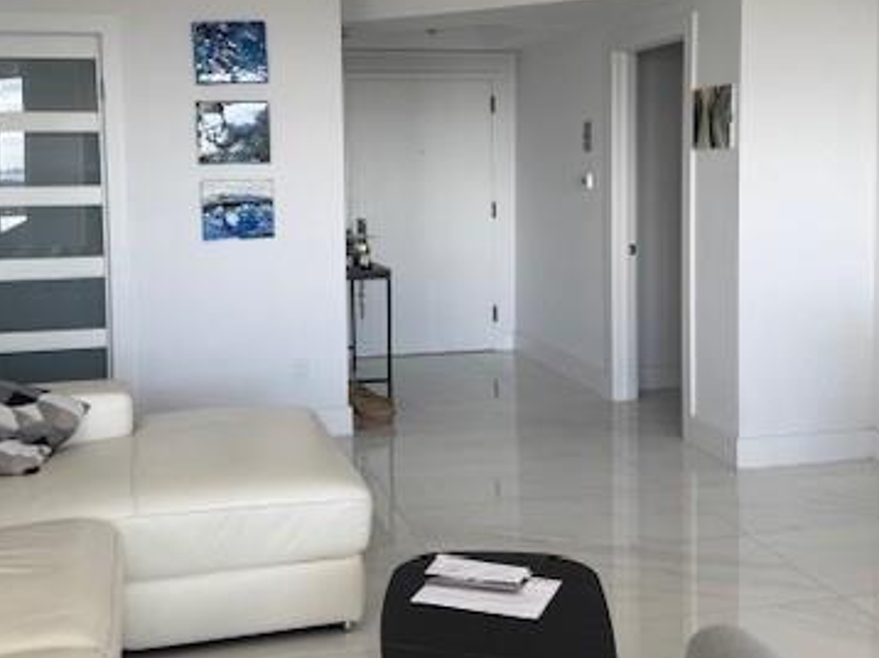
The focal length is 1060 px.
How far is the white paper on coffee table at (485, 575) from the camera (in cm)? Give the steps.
Opposite edges: (427, 564), (529, 581)
Real size ≈ 24.5 cm
Apparent size = √((529 − 427)² + (581 − 564)²) = 103 px
Distance = focal length × real size ÷ apparent size = 1060 × 24.5 ÷ 103 = 252.1 cm
